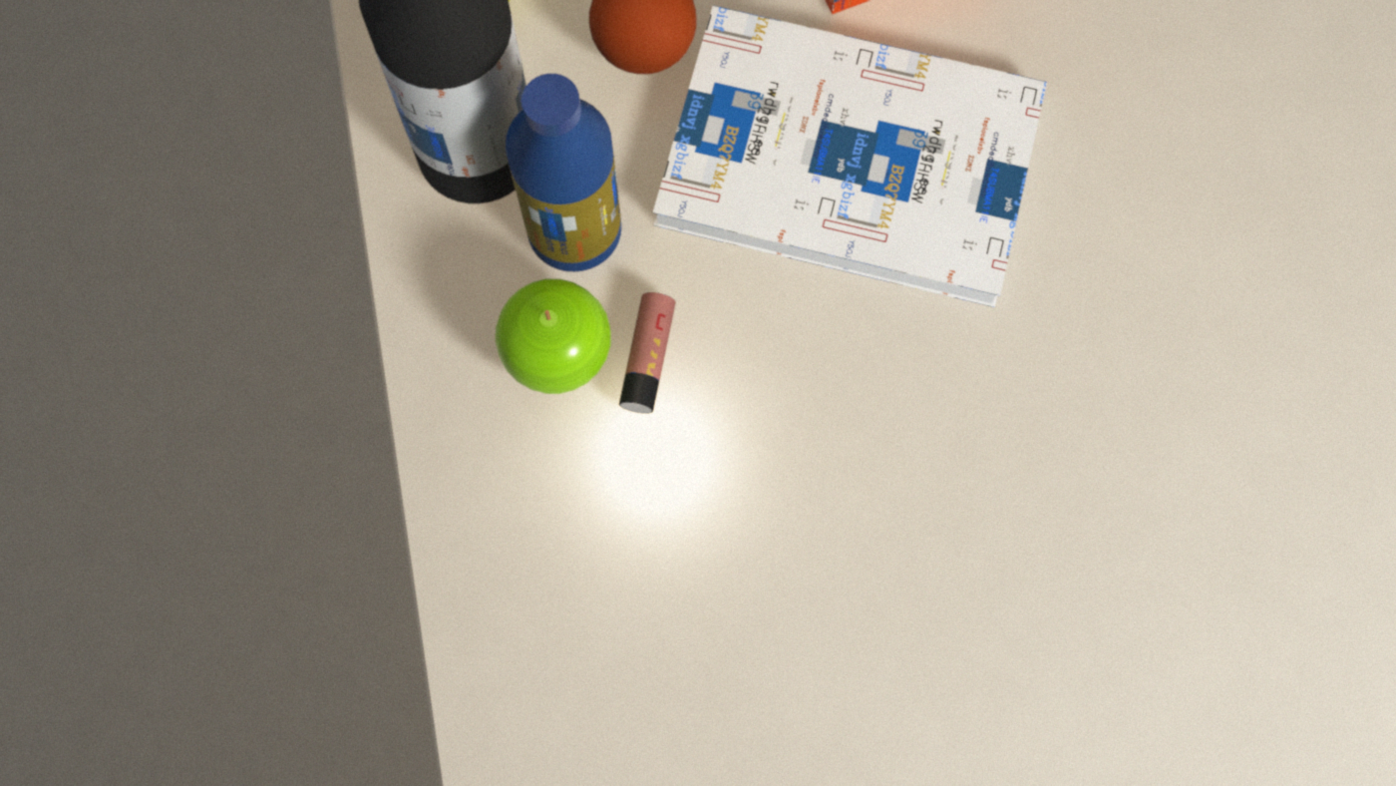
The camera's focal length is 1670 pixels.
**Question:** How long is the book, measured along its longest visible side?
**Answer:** 8.4 in

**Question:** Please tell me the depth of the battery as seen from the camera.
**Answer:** 38.5 in

